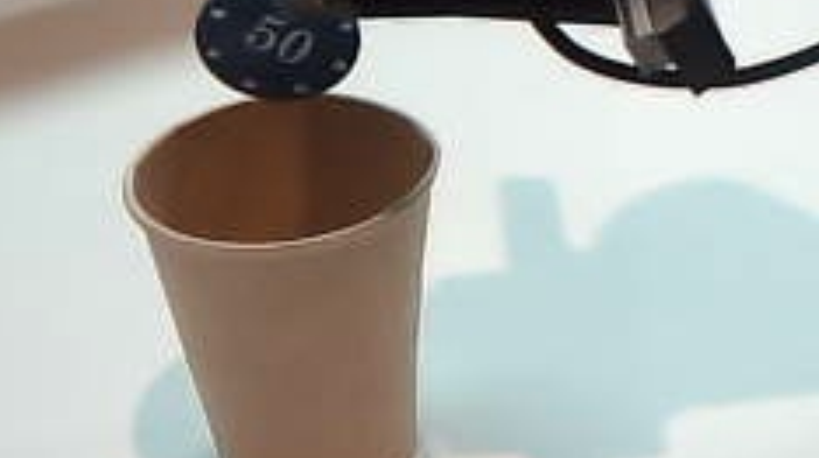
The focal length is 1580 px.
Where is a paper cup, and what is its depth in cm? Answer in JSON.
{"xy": [292, 298], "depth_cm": 37.3}
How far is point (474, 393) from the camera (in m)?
0.458
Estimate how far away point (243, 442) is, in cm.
40.5
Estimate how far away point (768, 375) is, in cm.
46.3
